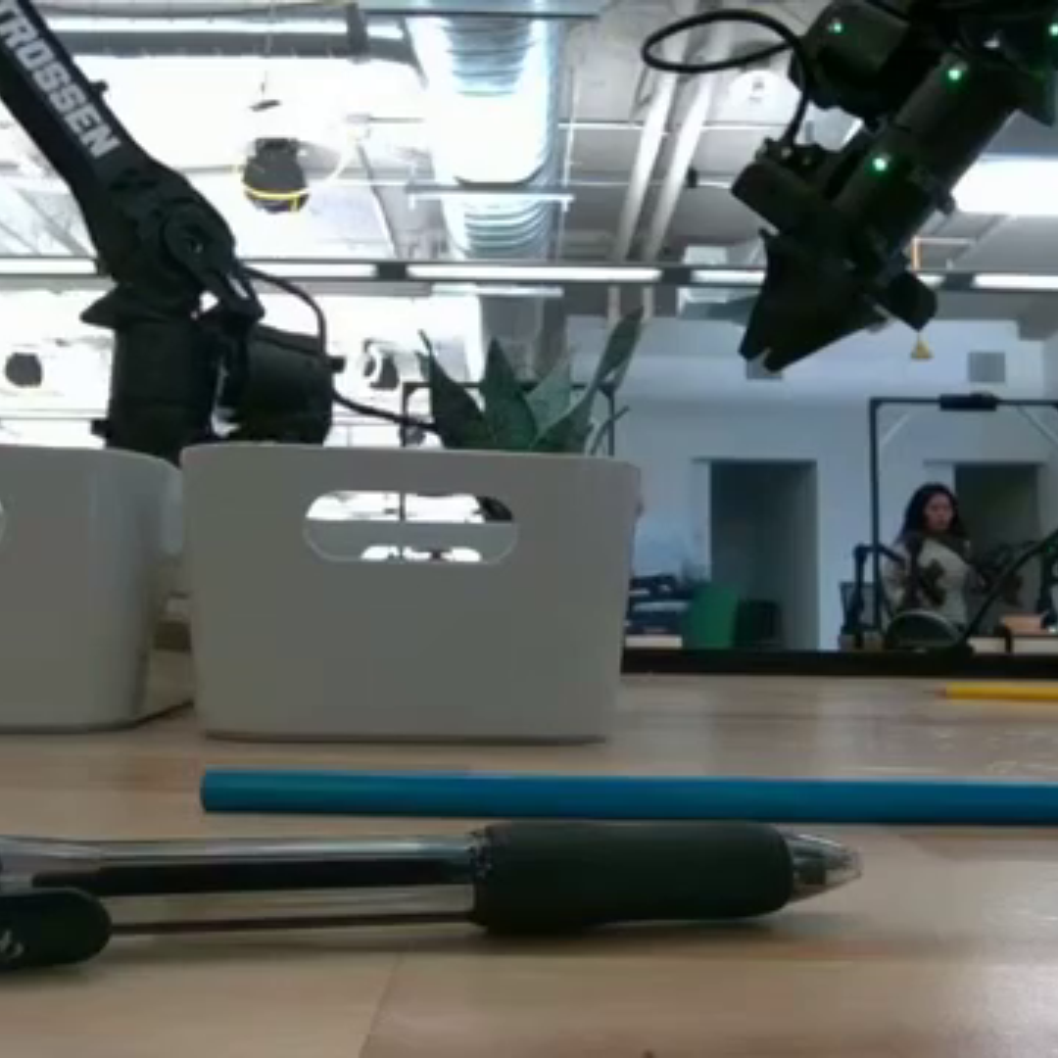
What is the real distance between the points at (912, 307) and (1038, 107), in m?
0.132
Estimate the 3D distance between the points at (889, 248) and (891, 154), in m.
0.052
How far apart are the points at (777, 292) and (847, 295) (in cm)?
5.9
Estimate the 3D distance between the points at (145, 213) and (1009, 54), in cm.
50.7
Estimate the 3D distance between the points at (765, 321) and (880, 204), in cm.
9.1
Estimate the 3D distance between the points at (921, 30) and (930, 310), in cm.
16.8
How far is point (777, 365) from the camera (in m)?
0.637
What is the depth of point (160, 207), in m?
0.556
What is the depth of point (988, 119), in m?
0.539
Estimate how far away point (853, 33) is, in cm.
57.5
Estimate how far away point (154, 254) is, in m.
0.552
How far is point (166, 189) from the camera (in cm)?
55.9
